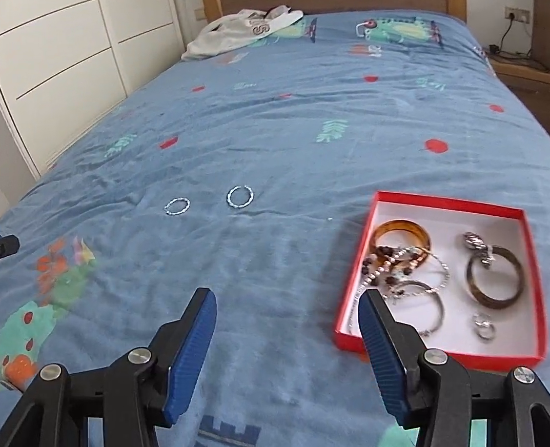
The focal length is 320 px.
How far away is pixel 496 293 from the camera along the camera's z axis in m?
0.279

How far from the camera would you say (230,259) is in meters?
0.388

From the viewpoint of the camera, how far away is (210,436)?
241mm

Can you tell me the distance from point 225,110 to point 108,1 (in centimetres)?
126.2

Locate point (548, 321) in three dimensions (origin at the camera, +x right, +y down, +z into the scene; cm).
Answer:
(28.8, 10.8, 22.9)

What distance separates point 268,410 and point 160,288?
0.209 meters

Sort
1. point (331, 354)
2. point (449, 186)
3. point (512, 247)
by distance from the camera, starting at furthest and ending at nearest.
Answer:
point (449, 186) > point (512, 247) > point (331, 354)

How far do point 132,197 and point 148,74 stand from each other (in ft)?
4.913

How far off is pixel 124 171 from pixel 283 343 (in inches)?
19.89

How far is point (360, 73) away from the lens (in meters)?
0.834

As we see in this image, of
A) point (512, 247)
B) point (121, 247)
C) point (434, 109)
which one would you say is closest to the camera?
point (512, 247)

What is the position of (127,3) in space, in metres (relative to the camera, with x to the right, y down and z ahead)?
(-0.856, -1.233, 1.329)

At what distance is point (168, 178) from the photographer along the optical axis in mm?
551

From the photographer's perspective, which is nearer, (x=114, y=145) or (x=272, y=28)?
(x=114, y=145)

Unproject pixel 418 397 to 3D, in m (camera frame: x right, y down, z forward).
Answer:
(0.035, 0.044, 0.064)

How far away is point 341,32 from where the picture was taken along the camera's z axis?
3.884ft

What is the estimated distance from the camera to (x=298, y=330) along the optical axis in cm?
30.2

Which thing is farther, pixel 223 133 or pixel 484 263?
pixel 223 133

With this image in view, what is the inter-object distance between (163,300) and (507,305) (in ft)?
1.304

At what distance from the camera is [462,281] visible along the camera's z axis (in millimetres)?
305

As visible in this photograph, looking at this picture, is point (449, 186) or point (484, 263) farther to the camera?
point (449, 186)

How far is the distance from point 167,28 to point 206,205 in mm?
1880

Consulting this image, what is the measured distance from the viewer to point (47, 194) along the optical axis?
670 millimetres
